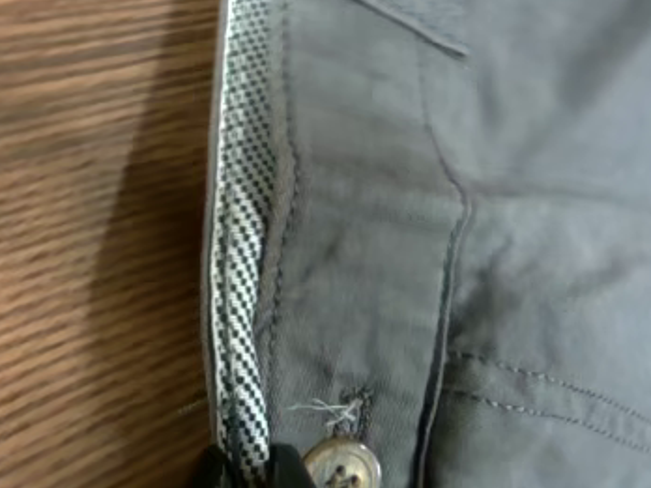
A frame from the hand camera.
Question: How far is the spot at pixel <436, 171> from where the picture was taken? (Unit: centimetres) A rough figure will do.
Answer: 14

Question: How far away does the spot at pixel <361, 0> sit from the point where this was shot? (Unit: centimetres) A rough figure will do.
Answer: 13

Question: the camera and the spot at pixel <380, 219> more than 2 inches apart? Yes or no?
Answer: yes

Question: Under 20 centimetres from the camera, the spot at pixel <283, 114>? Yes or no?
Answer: yes

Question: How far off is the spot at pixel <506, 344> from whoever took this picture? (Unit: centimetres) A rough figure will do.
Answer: 15

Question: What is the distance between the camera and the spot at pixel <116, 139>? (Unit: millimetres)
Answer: 94

